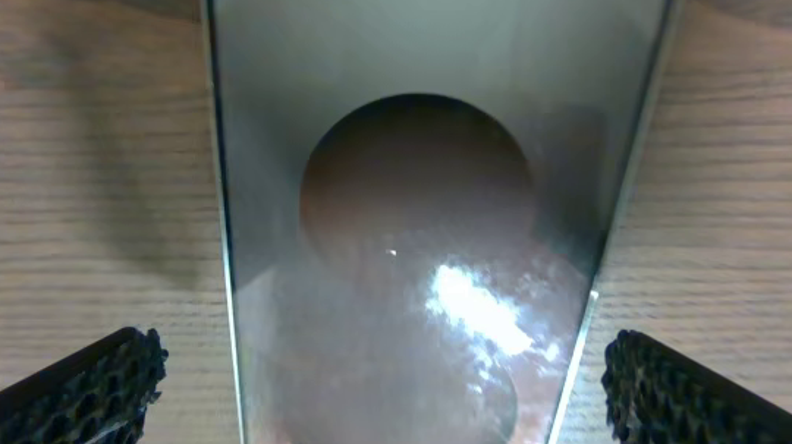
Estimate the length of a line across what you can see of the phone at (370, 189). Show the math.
Actual size: about 8.4 cm
Opposite edges: (220, 189), (624, 189)
Size in the image = 624 - 220 = 404 px
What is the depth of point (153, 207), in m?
0.10
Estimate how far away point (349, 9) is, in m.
0.09
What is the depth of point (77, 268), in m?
0.11
